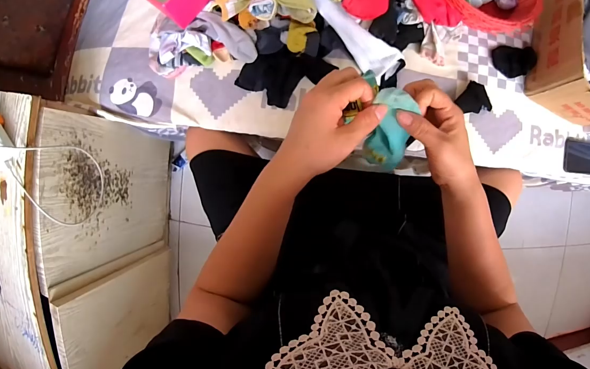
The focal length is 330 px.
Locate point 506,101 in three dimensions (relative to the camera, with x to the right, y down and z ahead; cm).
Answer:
(44.4, -16.6, 57.4)

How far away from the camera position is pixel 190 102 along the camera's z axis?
62.8 cm

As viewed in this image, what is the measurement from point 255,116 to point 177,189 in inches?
23.38

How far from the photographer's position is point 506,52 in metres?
0.56

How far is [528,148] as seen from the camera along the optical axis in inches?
22.62

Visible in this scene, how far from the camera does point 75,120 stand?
548mm

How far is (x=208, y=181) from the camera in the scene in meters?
0.66

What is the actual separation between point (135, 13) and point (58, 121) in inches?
12.20

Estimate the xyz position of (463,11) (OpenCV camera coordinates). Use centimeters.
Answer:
(31.0, -32.1, 49.6)

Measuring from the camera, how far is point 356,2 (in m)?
0.48

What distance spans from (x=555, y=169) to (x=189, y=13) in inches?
33.55

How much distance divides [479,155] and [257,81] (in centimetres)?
46.6

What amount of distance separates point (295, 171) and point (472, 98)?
17.40 inches

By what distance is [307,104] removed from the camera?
321 millimetres

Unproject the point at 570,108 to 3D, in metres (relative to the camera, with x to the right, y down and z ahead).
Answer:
(0.557, -0.138, 0.483)

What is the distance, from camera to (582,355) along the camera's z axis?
0.82 m

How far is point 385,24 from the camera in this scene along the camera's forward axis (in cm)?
52.2
